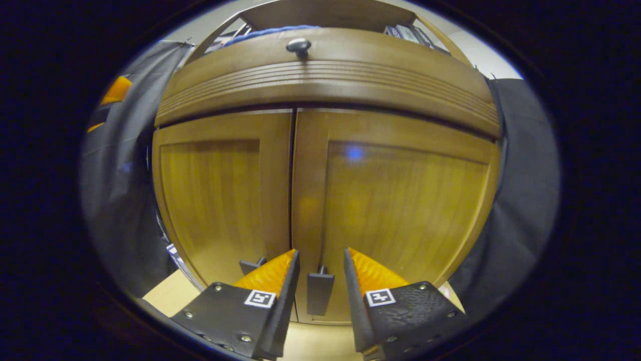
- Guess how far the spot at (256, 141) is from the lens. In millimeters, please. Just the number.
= 134
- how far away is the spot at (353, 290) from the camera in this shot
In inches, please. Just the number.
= 3.0
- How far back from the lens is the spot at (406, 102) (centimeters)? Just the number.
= 10.5
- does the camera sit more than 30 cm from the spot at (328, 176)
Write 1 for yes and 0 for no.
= 0
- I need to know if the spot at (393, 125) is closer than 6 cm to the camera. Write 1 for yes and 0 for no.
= 0
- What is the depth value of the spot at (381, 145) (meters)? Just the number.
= 0.124
